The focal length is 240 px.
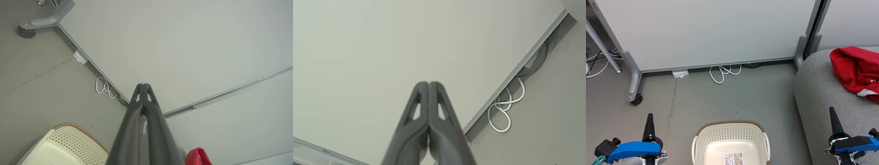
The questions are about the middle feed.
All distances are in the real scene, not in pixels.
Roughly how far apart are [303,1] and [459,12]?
1.454ft

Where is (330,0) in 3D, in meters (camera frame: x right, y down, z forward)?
(-0.308, -0.230, 0.648)

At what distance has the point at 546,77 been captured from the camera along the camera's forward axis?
0.785 metres

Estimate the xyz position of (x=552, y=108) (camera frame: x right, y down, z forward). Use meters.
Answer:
(0.329, 0.077, 0.708)

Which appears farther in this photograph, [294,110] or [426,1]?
[294,110]

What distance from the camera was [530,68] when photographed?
0.858 m

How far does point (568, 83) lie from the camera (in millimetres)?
697

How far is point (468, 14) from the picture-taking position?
2.319 ft

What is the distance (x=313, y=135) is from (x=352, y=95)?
255mm

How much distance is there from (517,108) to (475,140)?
0.775 feet

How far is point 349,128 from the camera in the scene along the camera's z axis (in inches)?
35.07

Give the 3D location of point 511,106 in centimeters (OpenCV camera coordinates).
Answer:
(25.6, 8.6, 87.6)

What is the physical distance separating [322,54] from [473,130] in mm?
651

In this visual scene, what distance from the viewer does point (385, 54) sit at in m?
0.748

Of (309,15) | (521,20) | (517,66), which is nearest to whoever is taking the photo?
(309,15)

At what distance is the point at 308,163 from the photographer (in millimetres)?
2324

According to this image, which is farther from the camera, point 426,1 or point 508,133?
point 508,133

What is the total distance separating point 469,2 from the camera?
2.260 feet

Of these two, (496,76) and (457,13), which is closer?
(457,13)

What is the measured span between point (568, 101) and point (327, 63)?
28.68 inches

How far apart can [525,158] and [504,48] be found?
1.116ft

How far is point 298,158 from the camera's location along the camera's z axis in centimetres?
228.4

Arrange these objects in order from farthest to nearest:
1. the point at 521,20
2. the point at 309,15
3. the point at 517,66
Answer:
the point at 517,66
the point at 521,20
the point at 309,15
